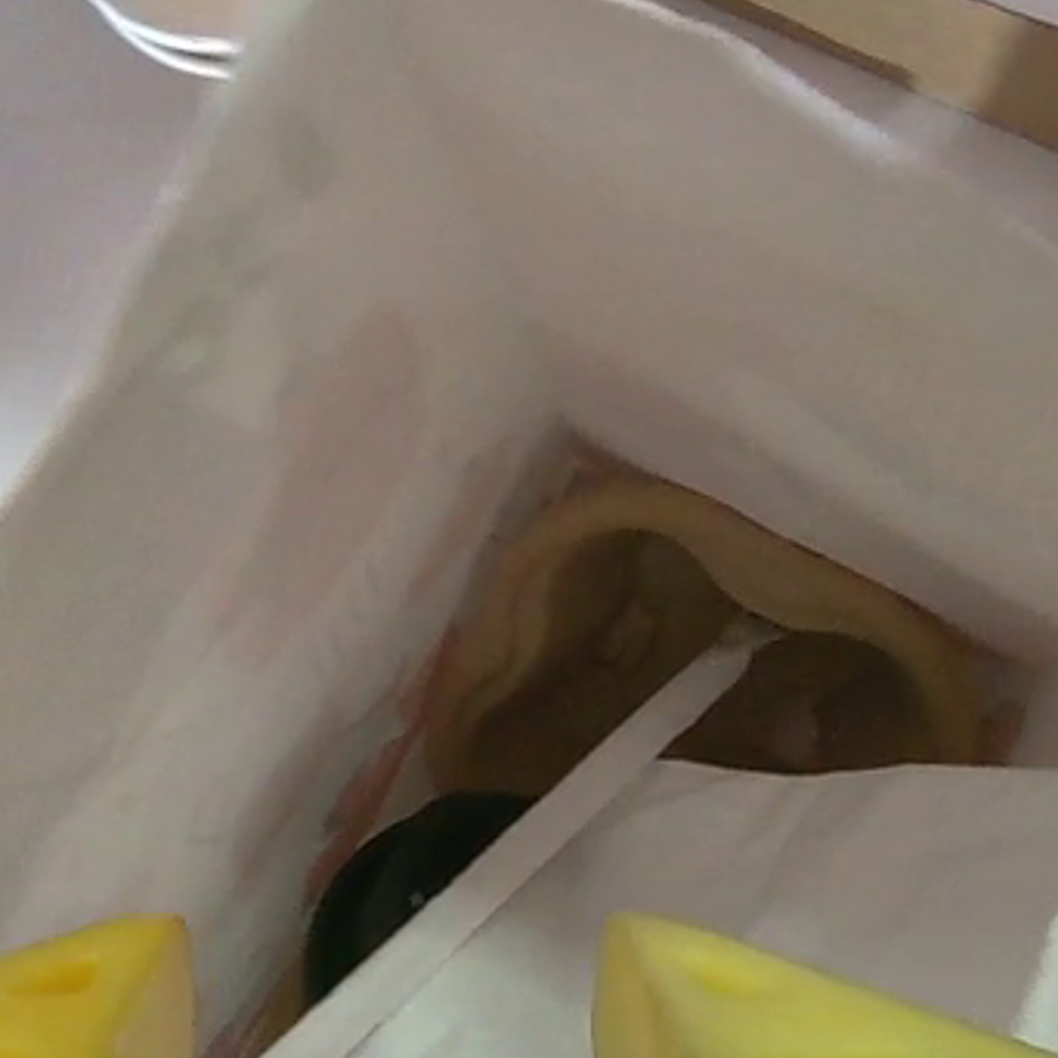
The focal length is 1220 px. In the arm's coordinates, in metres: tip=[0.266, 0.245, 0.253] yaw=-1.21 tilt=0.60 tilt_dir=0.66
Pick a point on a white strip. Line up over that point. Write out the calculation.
White strip: pixel (471, 895)
Where the gripper would land: (534, 793)
Error right in the image ≈ -0.010 m
Error up in the image ≈ -0.015 m
Image right, in the arm's axes = (cos(yaw), sin(yaw)) = (cos(-1.21), sin(-1.21)) = (0.353, -0.936)
Image up, in the arm's axes = (-sin(yaw), cos(yaw)) = (0.936, 0.353)
Move = error right × image right + error up × image up = -0.010 × (0.353, -0.936) + (-0.015) × (0.936, 0.353) = (-0.018, 0.004) m
Goal = tip + move = (0.266, 0.245) + (-0.018, 0.004) = (0.248, 0.249) m
Distance to move = √((-0.018)² + 0.004²) = 0.018 m
Already lined up (within 0.02 m)? 0.018 < 0.02, so yes
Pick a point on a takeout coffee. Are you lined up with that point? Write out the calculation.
Takeout coffee: pixel (391, 889)
Where the gripper would land: (534, 793)
Error right in the image ≈ -0.026 m
Error up in the image ≈ -0.017 m
Image right, in the arm's axes = (cos(yaw), sin(yaw)) = (cos(-1.21), sin(-1.21)) = (0.353, -0.936)
Image up, in the arm's axes = (-sin(yaw), cos(yaw)) = (0.936, 0.353)
Move = error right × image right + error up × image up = -0.026 × (0.353, -0.936) + (-0.017) × (0.936, 0.353) = (-0.025, 0.018) m
Goal = tip + move = (0.266, 0.245) + (-0.025, 0.018) = (0.241, 0.263) m
Distance to move = √((-0.025)² + 0.018²) = 0.031 m
Lined up (within 0.02 m)? 0.031 ≥ 0.02, so no
